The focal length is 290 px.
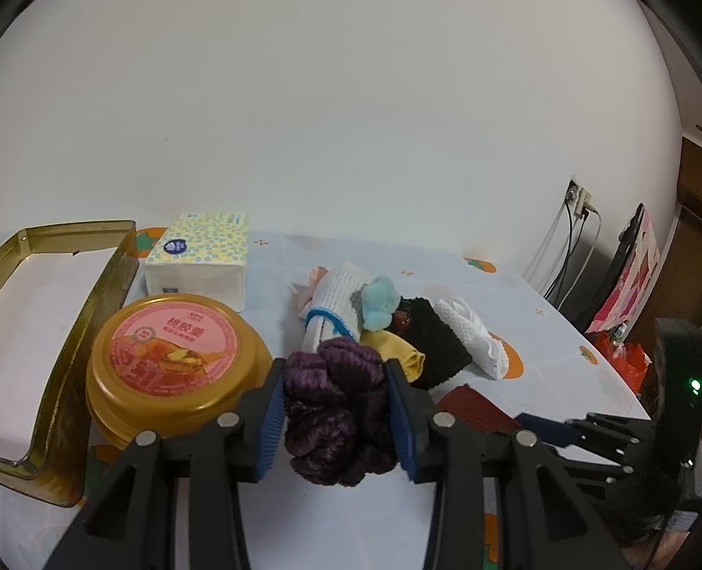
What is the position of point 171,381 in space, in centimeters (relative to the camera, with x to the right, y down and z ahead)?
(-8.2, 4.4, 10.6)

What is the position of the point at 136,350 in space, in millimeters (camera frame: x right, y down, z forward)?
(-110, 33, 112)

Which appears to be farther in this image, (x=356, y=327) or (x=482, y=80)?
(x=482, y=80)

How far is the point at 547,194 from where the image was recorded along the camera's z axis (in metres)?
0.569

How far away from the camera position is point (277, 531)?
3.84 inches

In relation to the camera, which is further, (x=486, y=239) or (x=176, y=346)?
(x=486, y=239)

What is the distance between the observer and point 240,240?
0.252 m

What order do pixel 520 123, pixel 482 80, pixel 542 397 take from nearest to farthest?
pixel 542 397 < pixel 482 80 < pixel 520 123

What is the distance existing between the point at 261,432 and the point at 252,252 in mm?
310

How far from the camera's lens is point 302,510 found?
113mm

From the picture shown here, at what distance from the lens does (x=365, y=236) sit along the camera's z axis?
483 mm

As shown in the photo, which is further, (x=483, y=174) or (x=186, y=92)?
(x=483, y=174)

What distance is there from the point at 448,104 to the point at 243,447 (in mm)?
509

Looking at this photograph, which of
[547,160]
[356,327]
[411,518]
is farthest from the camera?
[547,160]

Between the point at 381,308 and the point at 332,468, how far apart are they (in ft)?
0.452

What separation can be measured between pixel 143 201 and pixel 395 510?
46.2 centimetres

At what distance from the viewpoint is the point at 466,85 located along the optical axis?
1.205ft

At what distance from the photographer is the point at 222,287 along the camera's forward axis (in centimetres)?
22.5

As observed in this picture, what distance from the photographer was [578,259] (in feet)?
2.390

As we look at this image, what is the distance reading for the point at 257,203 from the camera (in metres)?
0.392

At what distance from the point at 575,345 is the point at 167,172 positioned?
70.6cm

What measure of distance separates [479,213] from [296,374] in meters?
0.550

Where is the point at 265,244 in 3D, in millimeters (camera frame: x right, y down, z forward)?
(-119, -58, 381)
